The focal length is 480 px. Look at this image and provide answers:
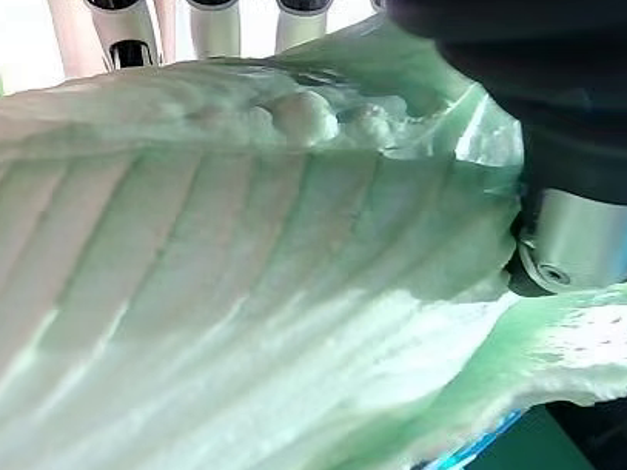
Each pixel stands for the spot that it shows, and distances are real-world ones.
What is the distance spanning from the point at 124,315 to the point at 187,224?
16 mm

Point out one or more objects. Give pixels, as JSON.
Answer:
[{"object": "pale leaf", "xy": [144, 324]}]

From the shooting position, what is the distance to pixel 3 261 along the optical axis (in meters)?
0.062

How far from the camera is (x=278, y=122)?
85 millimetres

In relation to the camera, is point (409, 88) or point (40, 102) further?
point (409, 88)

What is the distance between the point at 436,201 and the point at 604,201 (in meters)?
0.026

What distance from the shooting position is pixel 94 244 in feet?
0.220

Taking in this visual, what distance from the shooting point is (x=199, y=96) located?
0.274ft

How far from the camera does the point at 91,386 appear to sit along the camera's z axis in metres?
0.068

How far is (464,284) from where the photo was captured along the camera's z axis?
9.8cm

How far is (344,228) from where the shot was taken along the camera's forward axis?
0.087 m

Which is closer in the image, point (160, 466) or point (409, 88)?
point (160, 466)

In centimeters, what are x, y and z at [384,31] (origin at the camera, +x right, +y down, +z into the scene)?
(1.5, -4.4, 10.5)

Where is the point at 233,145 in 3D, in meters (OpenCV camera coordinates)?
(-0.014, -0.015, 0.080)

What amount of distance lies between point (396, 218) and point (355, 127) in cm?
1.9

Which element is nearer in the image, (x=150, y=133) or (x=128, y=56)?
(x=150, y=133)

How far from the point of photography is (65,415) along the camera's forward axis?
0.219 ft

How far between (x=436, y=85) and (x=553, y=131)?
3.4cm
